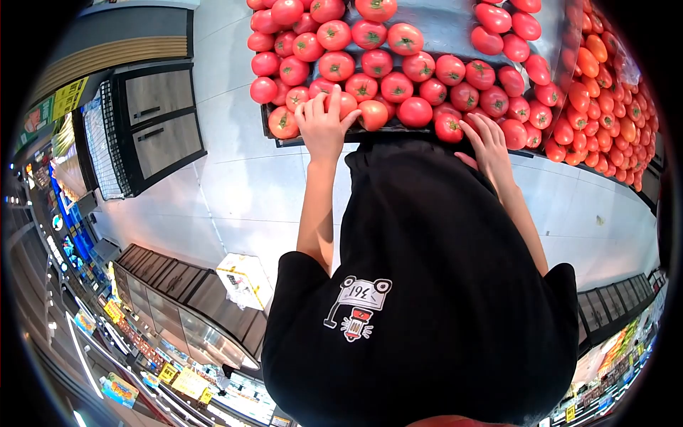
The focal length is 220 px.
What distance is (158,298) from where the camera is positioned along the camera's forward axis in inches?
81.48

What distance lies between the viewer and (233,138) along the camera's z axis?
1.508 metres

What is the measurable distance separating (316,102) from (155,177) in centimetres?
150.1

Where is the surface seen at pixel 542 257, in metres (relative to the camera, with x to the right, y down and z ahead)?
(0.427, 0.073, 0.309)

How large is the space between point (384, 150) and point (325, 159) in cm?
13.5

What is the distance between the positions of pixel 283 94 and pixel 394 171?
0.331 metres

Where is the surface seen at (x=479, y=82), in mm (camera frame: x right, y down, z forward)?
(280, -284, 308)

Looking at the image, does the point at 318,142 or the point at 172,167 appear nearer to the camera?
the point at 318,142

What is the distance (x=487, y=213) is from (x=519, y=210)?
17.4 cm

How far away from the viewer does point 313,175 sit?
0.449 m

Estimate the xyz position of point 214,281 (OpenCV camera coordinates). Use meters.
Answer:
(-1.406, 0.644, 2.081)

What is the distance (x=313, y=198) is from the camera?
1.507 ft

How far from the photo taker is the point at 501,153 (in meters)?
0.327

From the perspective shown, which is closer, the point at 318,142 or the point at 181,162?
the point at 318,142

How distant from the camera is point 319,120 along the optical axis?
38.4 centimetres

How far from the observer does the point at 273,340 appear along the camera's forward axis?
24.3 centimetres

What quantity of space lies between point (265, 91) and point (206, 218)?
209.2cm

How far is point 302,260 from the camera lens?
0.372m

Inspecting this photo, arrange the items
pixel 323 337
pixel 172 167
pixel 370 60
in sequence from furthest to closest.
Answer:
pixel 172 167 → pixel 370 60 → pixel 323 337

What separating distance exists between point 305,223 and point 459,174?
320mm

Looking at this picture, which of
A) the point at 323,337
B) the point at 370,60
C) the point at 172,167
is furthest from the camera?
the point at 172,167

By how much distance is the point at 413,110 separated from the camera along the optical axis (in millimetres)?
383
